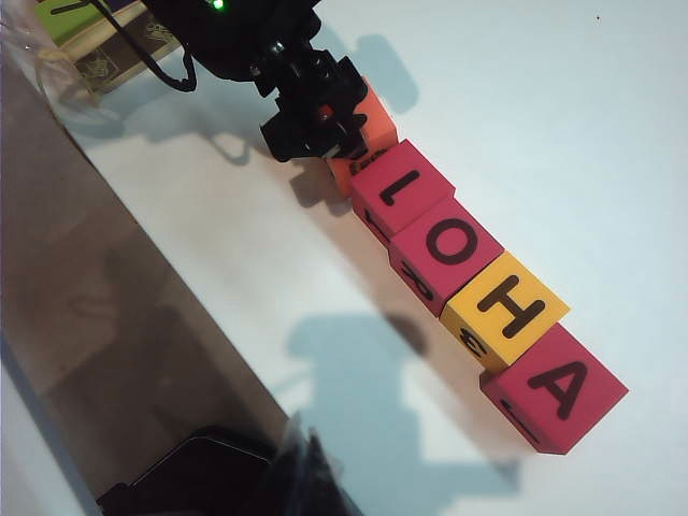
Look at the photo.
* **lens-to-point <177, 309> distance:** 114.2 cm.
* **nearer to lens (point <506, 242> / point <431, 56>):** Point <506, 242>.
* **farther from lens, point <620, 416> or point <125, 91>:** Point <125, 91>.
